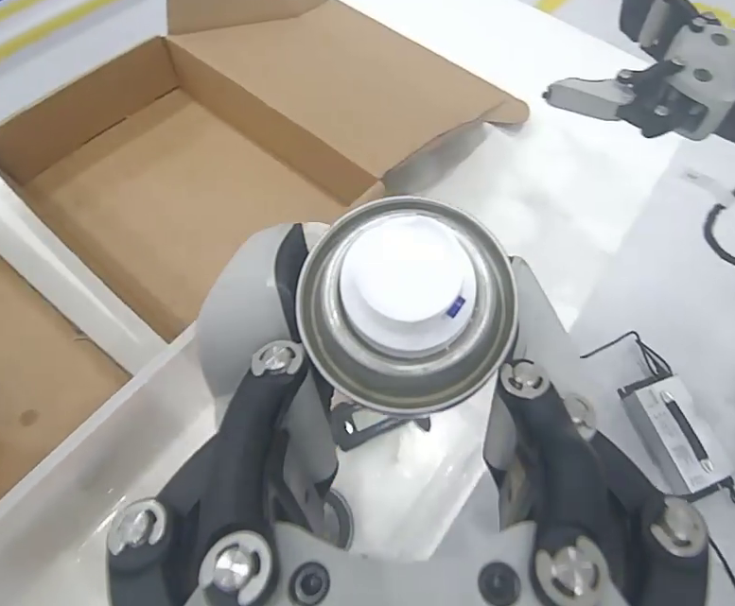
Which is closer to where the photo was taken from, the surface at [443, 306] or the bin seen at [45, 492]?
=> the surface at [443, 306]
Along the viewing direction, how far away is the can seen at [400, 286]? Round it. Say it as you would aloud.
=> nine centimetres
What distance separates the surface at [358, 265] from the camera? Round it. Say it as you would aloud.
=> ten centimetres
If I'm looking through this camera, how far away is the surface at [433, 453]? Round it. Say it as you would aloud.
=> thirty-six centimetres
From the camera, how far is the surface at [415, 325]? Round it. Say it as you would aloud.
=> nine centimetres
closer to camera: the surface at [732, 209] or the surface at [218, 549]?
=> the surface at [218, 549]
